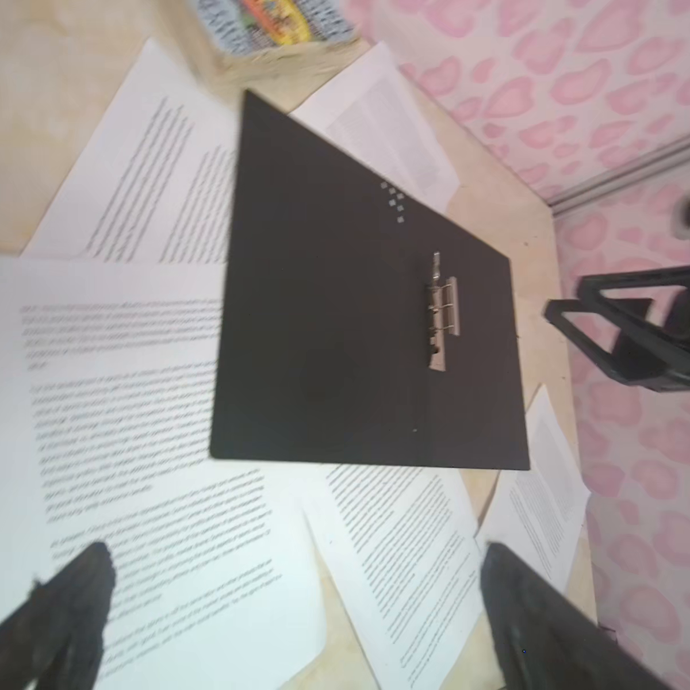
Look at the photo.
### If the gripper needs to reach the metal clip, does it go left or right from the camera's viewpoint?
Right

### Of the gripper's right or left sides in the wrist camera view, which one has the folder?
Right

